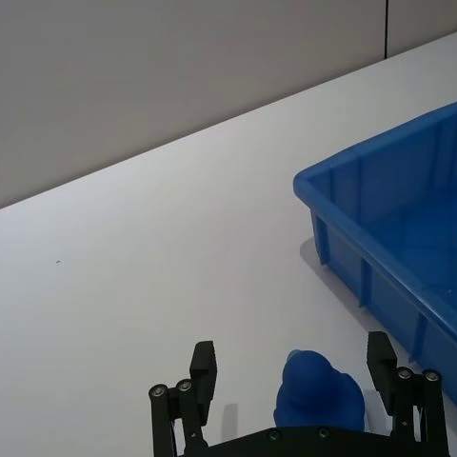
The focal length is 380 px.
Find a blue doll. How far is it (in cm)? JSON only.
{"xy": [316, 391], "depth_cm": 16.0}
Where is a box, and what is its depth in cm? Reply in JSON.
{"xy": [365, 191], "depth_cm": 26.7}
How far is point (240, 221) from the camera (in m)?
0.325
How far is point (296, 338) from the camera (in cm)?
23.5
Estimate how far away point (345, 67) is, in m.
0.534
